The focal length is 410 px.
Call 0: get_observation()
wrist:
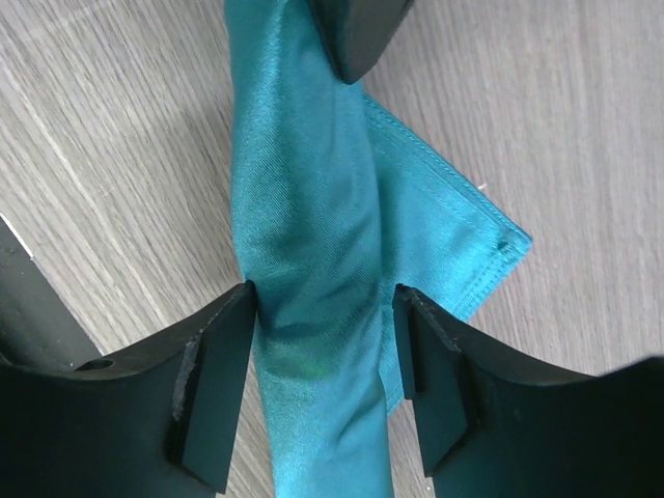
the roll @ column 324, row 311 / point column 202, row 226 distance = 57 millimeters.
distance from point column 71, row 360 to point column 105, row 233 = 65 millimeters.
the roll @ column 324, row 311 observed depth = 144 millimeters.
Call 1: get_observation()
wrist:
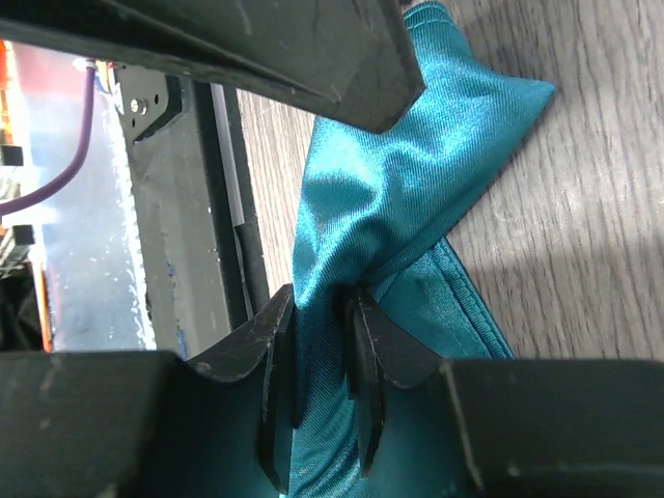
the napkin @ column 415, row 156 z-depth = 106 millimeters.
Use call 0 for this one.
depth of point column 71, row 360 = 173 millimeters.
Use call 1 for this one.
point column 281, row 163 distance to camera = 180 millimeters.
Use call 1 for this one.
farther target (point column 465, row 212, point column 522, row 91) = Point column 465, row 212.
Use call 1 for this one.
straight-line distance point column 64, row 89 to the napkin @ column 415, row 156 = 448 millimeters.
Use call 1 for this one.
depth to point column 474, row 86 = 101 millimeters.
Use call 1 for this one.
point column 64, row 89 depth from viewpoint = 412 millimeters.
